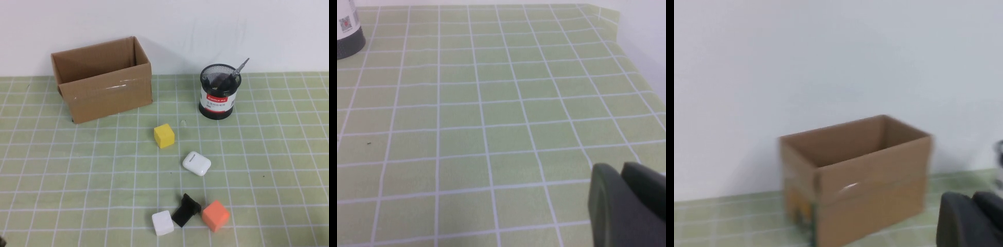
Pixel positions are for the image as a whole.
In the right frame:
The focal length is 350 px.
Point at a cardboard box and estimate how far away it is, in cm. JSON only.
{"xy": [856, 177], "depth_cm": 43.8}
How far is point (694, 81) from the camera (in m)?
0.513
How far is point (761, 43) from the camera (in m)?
0.510
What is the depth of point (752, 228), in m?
0.526
